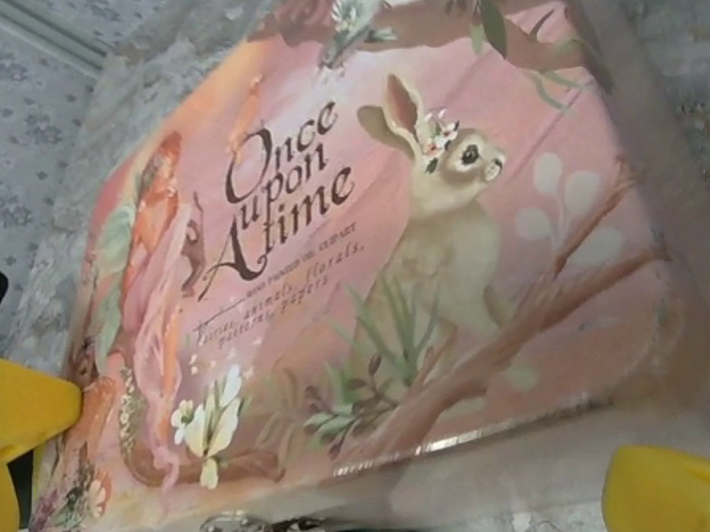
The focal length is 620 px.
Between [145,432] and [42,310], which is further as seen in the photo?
[42,310]

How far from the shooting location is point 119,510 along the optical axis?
18.7 cm

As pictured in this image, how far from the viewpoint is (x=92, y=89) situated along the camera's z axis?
0.818 m

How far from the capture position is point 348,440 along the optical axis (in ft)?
0.439

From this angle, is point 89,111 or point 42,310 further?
point 89,111

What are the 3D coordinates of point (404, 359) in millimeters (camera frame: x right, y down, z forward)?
(10, 19, 130)

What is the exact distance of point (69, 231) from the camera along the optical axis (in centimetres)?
62.2

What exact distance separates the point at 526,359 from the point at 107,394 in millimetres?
169

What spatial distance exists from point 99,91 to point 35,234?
0.196m

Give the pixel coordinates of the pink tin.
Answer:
[396,231]

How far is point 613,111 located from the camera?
11.6 cm

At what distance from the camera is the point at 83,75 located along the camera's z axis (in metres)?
0.808

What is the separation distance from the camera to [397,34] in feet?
0.557

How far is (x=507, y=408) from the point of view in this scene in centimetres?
11.0

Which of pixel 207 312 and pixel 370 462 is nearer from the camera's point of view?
pixel 370 462

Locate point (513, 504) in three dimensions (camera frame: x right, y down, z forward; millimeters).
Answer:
(43, 65, 176)

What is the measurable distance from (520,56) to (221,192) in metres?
0.117

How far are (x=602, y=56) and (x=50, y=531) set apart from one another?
0.746ft
